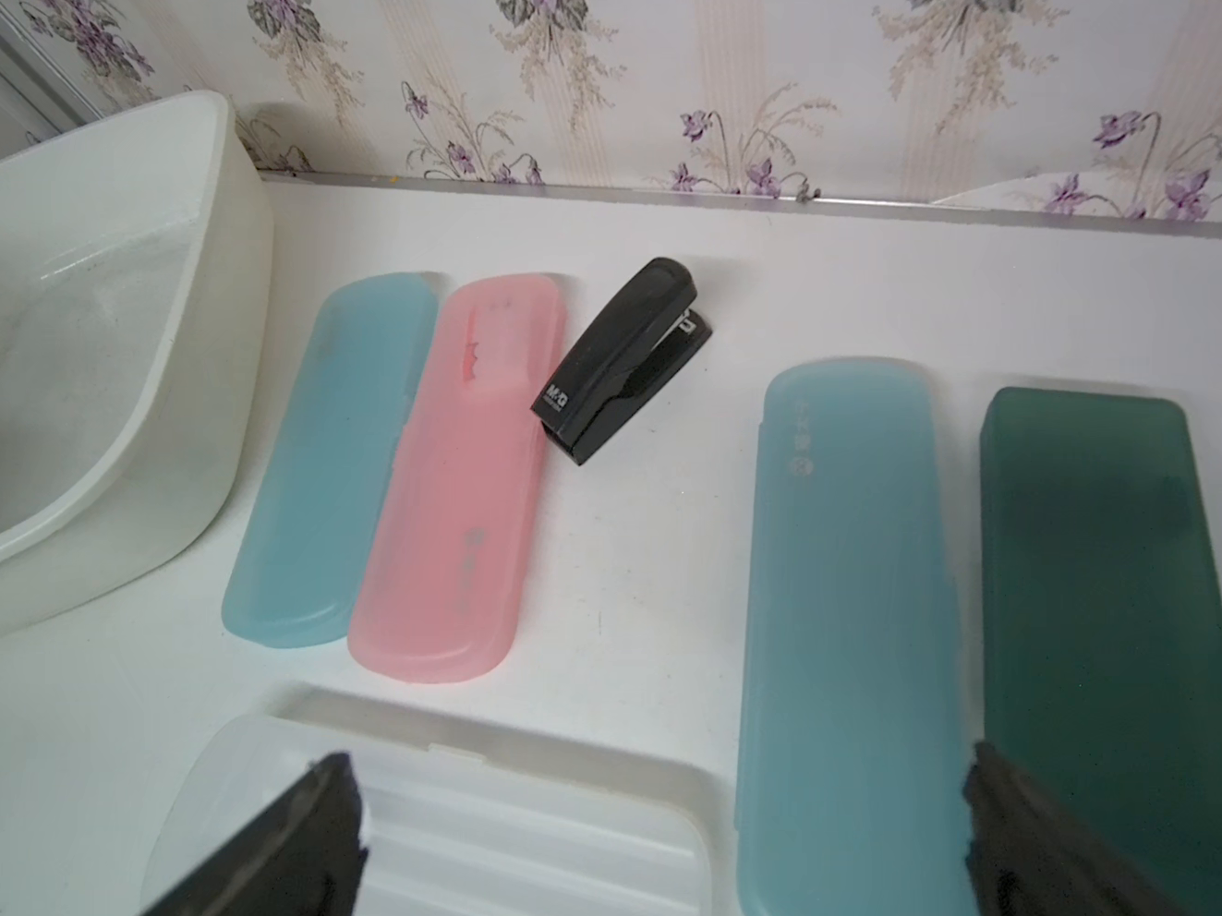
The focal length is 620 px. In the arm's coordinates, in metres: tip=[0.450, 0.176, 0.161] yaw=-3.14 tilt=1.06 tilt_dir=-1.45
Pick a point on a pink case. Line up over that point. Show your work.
Pink case: pixel (434, 618)
Spot straight below the gripper: (747, 843)
Gap right in the picture ≈ -0.131 m
Gap up in the picture ≈ 0.079 m
Picture right, in the arm's axes = (cos(yaw), sin(yaw)) = (cos(-3.14), sin(-3.14)) = (-1.000, -0.002)
Picture up, in the arm's axes = (-sin(yaw), cos(yaw)) = (0.002, -1.000)
Move = gap right × picture right + gap up × picture up = -0.131 × (-1.000, -0.002) + 0.079 × (0.002, -1.000) = (0.131, -0.079) m
New position = tip + move = (0.450, 0.176) + (0.131, -0.079) = (0.581, 0.097) m
Length of the move = √(0.131² + (-0.079)²) = 0.153 m
Lined up already (within 0.02 m)? 0.153 ≥ 0.02, so no
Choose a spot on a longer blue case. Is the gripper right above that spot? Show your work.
Longer blue case: pixel (310, 529)
Spot straight below the gripper: (747, 843)
Gap right in the picture ≈ -0.214 m
Gap up in the picture ≈ 0.129 m
Picture right, in the arm's axes = (cos(yaw), sin(yaw)) = (cos(-3.14), sin(-3.14)) = (-1.000, -0.002)
Picture up, in the arm's axes = (-sin(yaw), cos(yaw)) = (0.002, -1.000)
Move = gap right × picture right + gap up × picture up = -0.214 × (-1.000, -0.002) + 0.129 × (0.002, -1.000) = (0.214, -0.129) m
New position = tip + move = (0.450, 0.176) + (0.214, -0.129) = (0.664, 0.047) m
Length of the move = √(0.214² + (-0.129)²) = 0.250 m
Lined up (within 0.02 m)? 0.250 ≥ 0.02, so no
